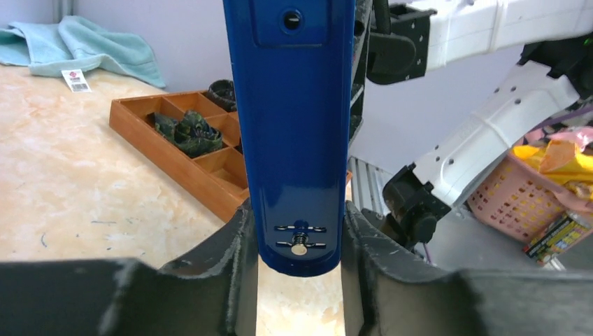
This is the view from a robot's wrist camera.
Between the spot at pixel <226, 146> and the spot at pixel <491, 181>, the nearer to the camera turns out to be the spot at pixel <226, 146>.
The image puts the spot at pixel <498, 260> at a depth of 64.9 centimeters.
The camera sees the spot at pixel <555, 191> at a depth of 65.9 centimeters.
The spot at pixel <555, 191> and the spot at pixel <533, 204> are 5.2 centimeters apart.
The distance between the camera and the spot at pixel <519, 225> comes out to 72.7 centimeters.
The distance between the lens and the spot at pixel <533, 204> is 69.4 centimeters.
